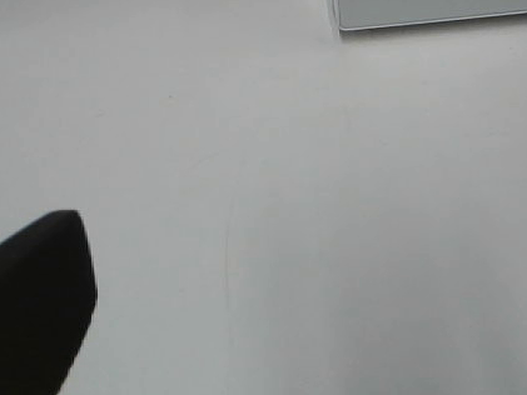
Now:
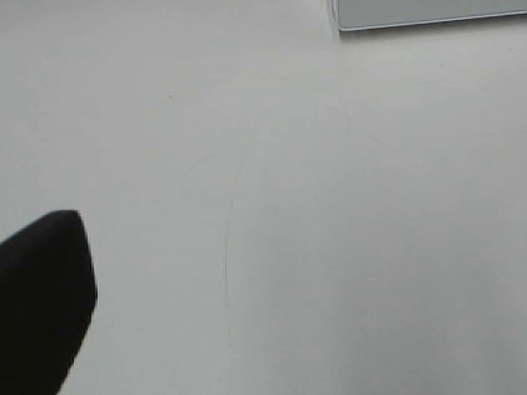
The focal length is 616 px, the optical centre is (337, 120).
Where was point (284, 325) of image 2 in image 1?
[285, 325]
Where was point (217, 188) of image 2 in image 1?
[217, 188]
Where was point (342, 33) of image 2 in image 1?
[342, 32]
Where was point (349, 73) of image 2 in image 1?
[350, 73]
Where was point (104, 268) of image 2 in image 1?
[105, 268]
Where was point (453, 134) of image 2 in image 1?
[454, 134]
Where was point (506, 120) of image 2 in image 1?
[506, 120]
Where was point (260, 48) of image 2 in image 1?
[261, 48]
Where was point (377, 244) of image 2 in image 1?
[378, 244]
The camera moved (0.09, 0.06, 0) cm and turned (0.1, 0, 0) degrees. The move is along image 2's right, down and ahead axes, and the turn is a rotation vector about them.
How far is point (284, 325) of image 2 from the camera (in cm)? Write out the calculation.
In image 1: (285, 325)
Lens distortion: small
With the camera's turn undone = (285, 325) rotated by (-0.1, 0, 0) degrees = (285, 326)
Disparity in x = 285 - 284 = 1 px, too small to triangulate
Depth ~ 37.3 cm
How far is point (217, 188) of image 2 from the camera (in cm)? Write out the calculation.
In image 1: (217, 188)
Lens distortion: small
With the camera's turn undone = (217, 188) rotated by (-0.1, 0, 0) degrees = (217, 189)
Disparity in y = 189 - 188 = 1 px, too small to triangulate
Depth ~ 44.6 cm
